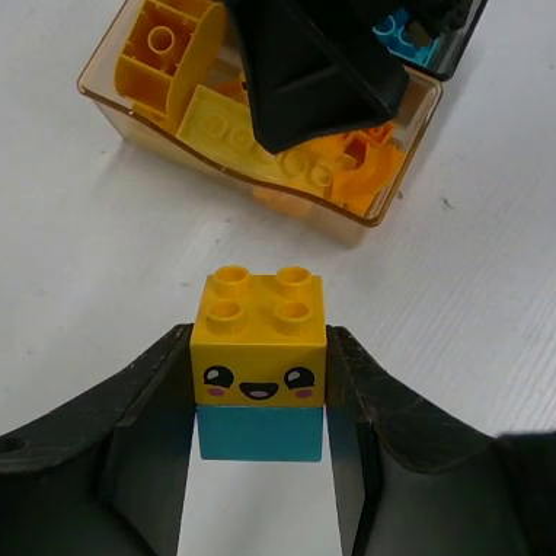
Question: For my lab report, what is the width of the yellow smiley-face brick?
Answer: 1.2 inches

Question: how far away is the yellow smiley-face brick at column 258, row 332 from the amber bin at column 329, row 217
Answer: 7.8 inches

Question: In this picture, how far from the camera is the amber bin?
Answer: 12.7 inches

